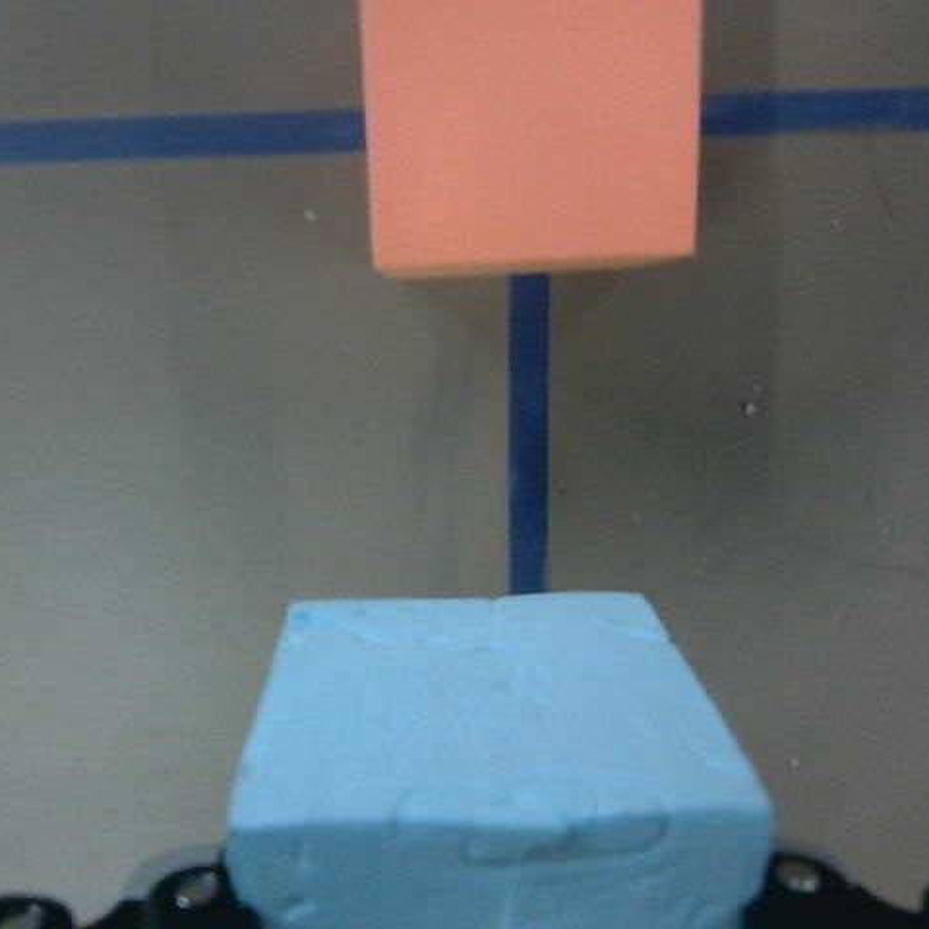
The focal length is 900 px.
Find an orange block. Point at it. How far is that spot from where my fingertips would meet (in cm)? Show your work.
Where the fingertips would meet: at (466, 788), depth ≈ 16.0 cm
Orange block: at (533, 124), depth ≈ 17.4 cm
Ahead = object depth - fingertip depth = 17.4 - 16.0 = 1.4 cm
Right of the fingertips ≈ 1.4 cm
Down from the fingertips ≈ -12.3 cm
Total distance = sqrt(ahead^2 + right^2 + down^2) = sqrt(1.4^2 + 1.4^2 + (-12.3)^2) = 12.5 cm
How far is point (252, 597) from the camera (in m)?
0.250
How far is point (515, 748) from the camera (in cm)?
11.4
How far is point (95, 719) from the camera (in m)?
0.258
